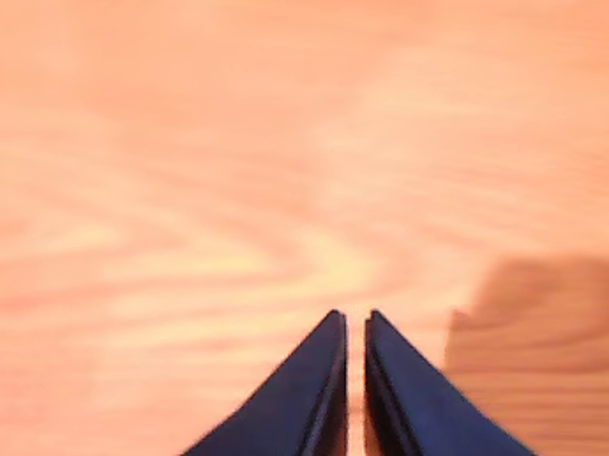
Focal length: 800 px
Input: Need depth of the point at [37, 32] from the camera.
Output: 27.3cm
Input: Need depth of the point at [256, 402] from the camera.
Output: 10.0cm
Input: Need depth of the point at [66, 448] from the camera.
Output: 22.2cm
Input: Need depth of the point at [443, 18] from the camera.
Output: 26.9cm
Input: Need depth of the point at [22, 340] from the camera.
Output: 23.4cm
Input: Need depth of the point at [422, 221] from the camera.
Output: 24.1cm
